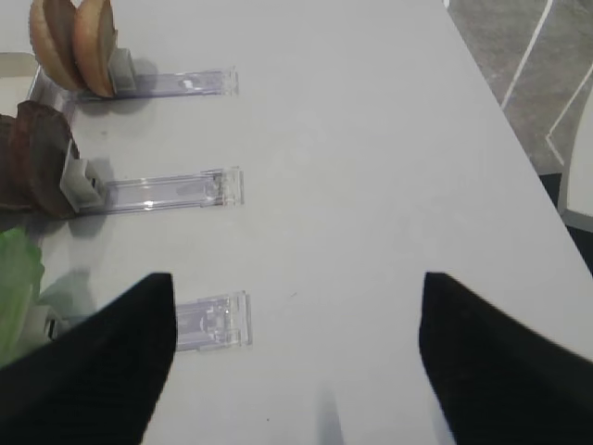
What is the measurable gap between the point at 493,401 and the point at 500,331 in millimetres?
13

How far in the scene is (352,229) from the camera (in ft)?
1.25

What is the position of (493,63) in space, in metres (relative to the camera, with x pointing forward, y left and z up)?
(1.681, -0.716, 0.534)

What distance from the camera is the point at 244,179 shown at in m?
0.41

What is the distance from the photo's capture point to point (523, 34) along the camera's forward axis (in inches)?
70.69

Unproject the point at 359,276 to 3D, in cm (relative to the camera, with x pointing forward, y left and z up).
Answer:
(35.6, -4.8, -5.4)

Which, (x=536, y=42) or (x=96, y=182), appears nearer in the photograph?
(x=96, y=182)

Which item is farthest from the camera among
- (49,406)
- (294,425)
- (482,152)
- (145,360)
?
(482,152)

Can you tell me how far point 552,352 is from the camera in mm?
79

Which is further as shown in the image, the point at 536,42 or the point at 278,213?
the point at 536,42

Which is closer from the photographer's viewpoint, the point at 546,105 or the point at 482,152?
the point at 482,152

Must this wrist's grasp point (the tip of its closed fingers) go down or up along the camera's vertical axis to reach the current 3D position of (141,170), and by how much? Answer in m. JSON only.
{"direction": "up", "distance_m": 0.060}

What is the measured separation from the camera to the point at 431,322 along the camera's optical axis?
4.44 inches

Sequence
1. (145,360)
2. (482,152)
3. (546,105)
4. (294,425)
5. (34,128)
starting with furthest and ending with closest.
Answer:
(546,105) → (482,152) → (34,128) → (294,425) → (145,360)

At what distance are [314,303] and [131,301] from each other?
0.25 meters

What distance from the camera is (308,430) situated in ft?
0.95

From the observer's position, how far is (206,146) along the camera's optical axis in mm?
437

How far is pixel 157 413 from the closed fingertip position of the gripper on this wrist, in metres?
0.22

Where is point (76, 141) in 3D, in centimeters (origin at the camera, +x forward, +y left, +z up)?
(43.6, 21.3, 6.4)

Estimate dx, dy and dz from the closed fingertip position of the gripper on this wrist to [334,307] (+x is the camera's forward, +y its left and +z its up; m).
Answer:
(0.217, -0.027, -0.049)

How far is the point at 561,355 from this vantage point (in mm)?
79

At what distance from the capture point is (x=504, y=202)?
401 millimetres

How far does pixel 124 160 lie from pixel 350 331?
0.847 feet

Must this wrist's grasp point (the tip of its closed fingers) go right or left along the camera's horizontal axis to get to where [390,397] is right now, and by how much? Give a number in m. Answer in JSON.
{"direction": "right", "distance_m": 0.061}

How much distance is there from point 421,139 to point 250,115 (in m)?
0.17

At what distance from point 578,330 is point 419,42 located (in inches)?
14.28

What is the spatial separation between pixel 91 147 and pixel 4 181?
103mm
